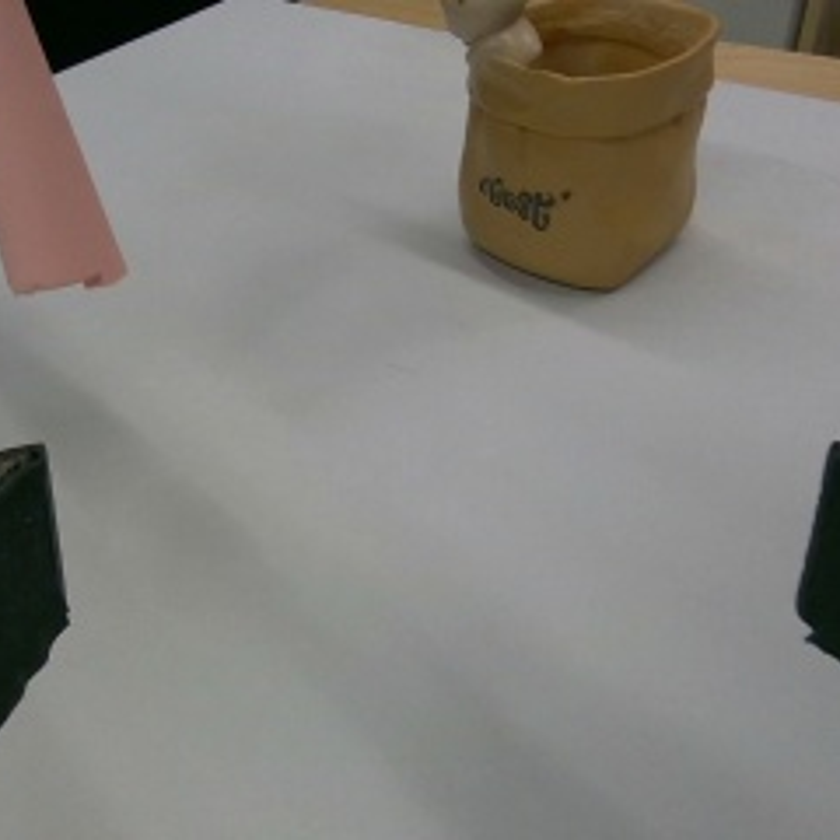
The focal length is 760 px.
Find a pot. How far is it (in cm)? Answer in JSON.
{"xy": [582, 159], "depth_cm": 23.8}
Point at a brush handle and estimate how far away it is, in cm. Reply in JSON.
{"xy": [29, 159], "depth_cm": 18.4}
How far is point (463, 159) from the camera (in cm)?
28.0
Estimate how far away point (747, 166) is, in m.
0.314
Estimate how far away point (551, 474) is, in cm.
21.6
